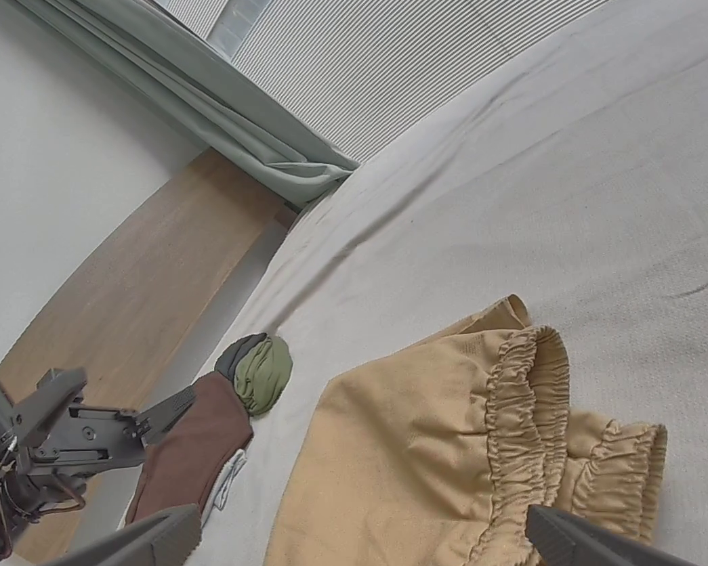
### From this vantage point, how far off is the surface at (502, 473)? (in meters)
0.141 m

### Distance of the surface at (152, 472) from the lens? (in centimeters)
49.0 cm

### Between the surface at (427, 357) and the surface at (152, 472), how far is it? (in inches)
21.3 in

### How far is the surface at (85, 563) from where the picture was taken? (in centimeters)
4.3 cm

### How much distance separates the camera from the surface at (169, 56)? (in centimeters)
108.4 cm

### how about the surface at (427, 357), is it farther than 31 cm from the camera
no

